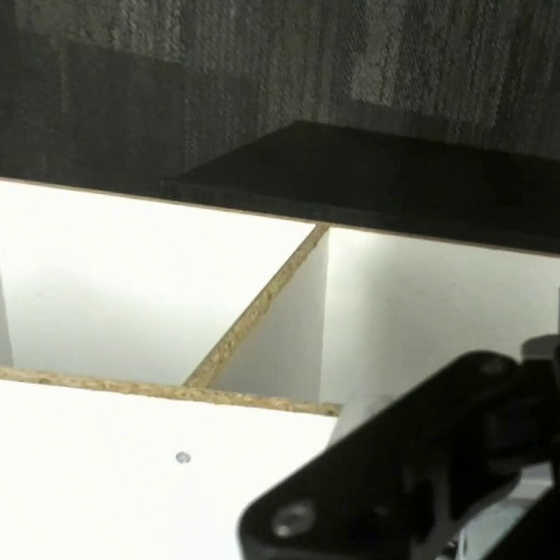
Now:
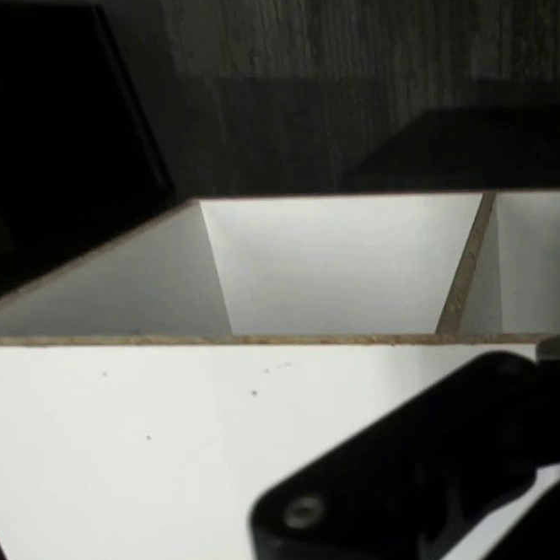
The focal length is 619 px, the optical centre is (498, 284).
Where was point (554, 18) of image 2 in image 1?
[441, 56]
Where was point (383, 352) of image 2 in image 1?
[112, 402]
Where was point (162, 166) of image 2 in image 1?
out of view
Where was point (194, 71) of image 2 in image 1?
[39, 28]
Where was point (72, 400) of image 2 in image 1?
out of view
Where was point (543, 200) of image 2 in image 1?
[376, 242]
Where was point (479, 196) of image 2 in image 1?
[310, 227]
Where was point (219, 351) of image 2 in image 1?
out of view
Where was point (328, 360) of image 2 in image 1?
[46, 403]
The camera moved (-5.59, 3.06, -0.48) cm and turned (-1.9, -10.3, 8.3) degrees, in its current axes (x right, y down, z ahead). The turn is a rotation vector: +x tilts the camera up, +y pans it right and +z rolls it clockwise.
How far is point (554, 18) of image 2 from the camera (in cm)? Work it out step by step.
Match in image 1: (441, 56)
Lens distortion: small
With the camera's turn undone = (441, 56) rotated by (1.9, 10.3, -8.3) degrees = (518, 36)
Shift in x = 518 - 554 = -36 px
Pixels from centre = 518 - 498 = 20 px
Depth = (focal length * move right - pixels from centre * move ahead) / shift = (619 * (-5.59) - 20 * (-0.48)) / (-36) = (-3460.21 - (-9.6)) / (-36) = -3450.61 / (-36) = 95.9 cm
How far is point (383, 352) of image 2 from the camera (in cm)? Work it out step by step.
Match in image 1: (112, 402)
Lens distortion: small
With the camera's turn undone = (112, 402) rotated by (1.9, 10.3, -8.3) degrees = (271, 414)
Shift in x = 271 - 383 = -112 px
Pixels from centre = 271 - 498 = -227 px
Depth = (focal length * move right - pixels from centre * move ahead) / shift = (619 * (-5.59) - (-227) * (-0.48)) / (-112) = (-3460.21 - 108.96) / (-112) = -3569.17 / (-112) = 31.9 cm
